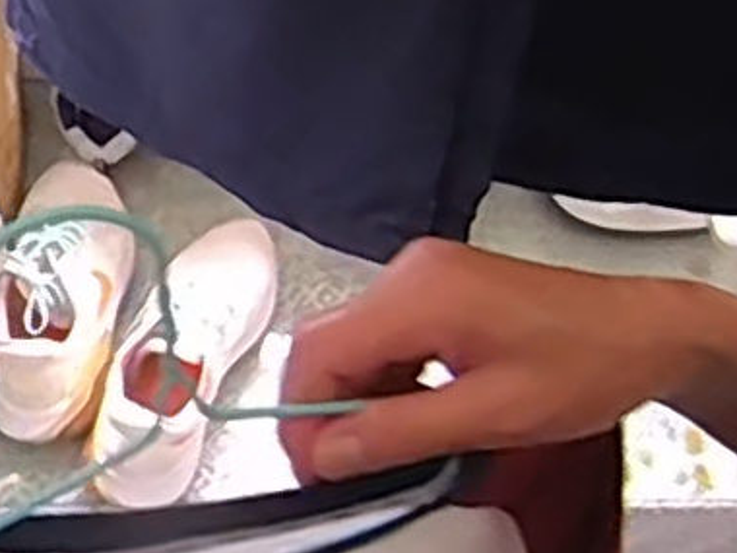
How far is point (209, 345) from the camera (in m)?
1.053
